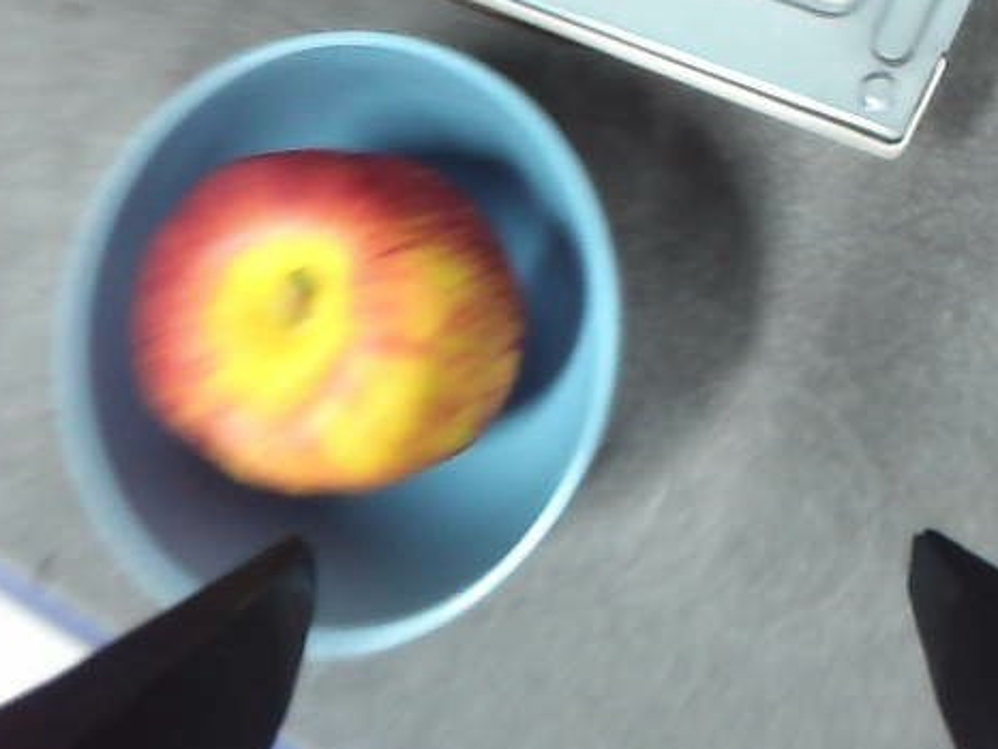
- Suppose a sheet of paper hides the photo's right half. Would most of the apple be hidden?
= no
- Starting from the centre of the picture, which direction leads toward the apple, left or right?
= left
